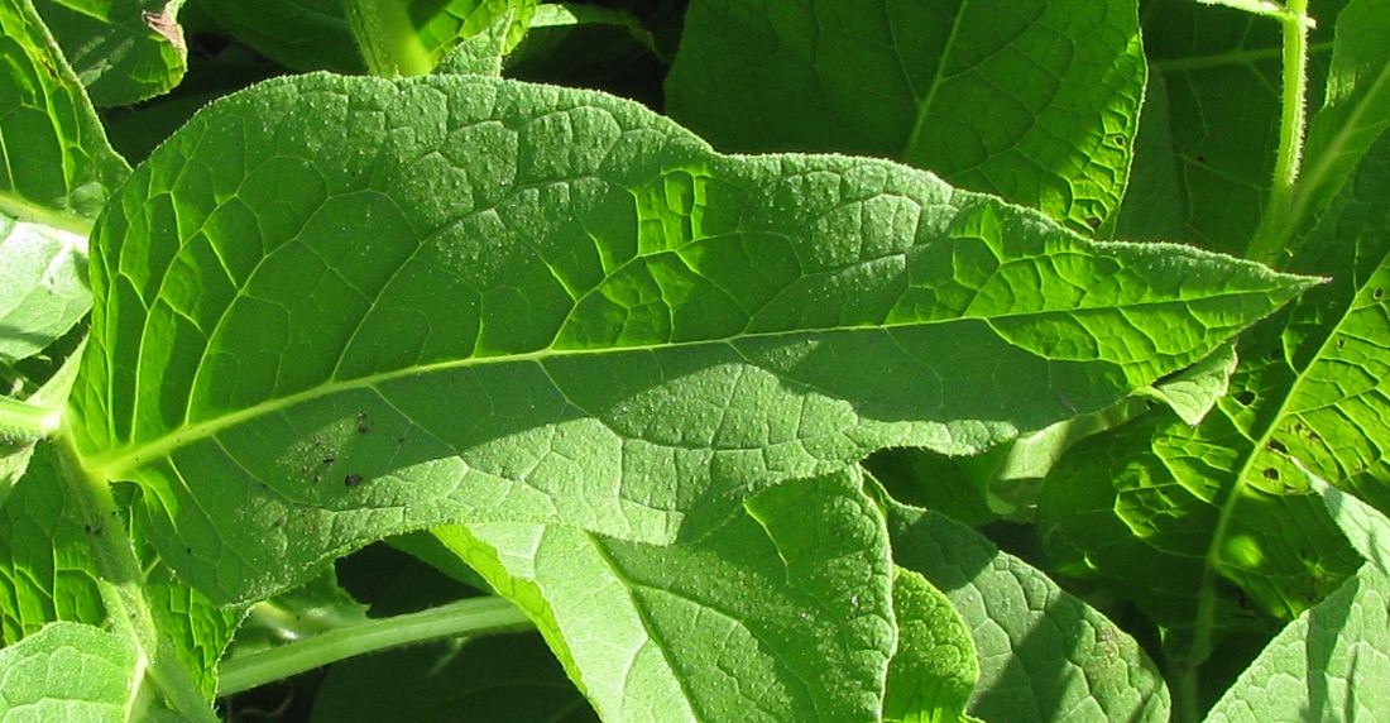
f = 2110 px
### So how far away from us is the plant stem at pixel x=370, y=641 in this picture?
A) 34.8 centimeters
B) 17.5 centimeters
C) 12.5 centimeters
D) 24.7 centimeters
A)

